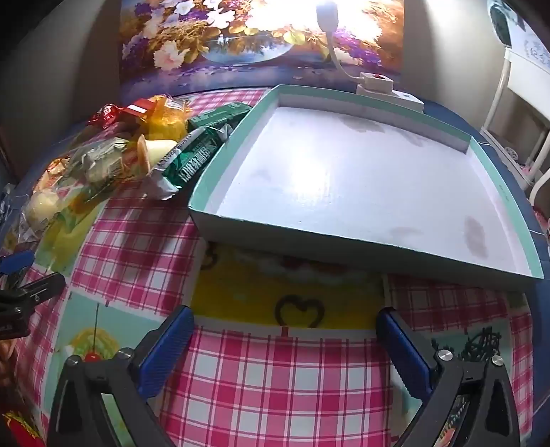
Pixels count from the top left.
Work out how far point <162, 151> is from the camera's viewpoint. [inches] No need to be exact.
7 inches.
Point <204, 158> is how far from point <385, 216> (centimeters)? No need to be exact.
Best guess: 14 centimeters.
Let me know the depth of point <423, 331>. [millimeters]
Point <423, 331> sits about 96 millimeters away.
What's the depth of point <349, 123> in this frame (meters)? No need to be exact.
Estimated at 0.24 meters.
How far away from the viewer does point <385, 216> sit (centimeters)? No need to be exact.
Point <385, 216> sits about 15 centimeters away.
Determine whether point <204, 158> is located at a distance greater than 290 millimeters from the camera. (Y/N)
N
